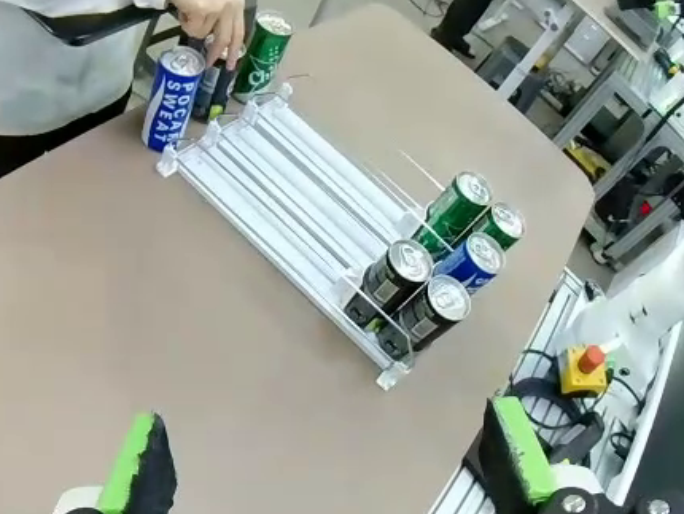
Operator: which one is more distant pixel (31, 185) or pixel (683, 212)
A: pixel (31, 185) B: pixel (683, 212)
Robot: B
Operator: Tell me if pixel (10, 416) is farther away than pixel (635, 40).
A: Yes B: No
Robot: B
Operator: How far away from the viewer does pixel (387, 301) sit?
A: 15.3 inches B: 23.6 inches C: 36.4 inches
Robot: B
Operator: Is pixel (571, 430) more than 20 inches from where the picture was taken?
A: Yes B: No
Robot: A
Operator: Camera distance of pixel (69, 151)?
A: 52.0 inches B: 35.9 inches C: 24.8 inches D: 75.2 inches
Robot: C
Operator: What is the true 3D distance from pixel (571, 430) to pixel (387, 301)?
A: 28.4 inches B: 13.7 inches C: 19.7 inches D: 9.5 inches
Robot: C
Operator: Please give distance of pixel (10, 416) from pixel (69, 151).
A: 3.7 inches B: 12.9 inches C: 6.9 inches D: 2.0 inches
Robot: B
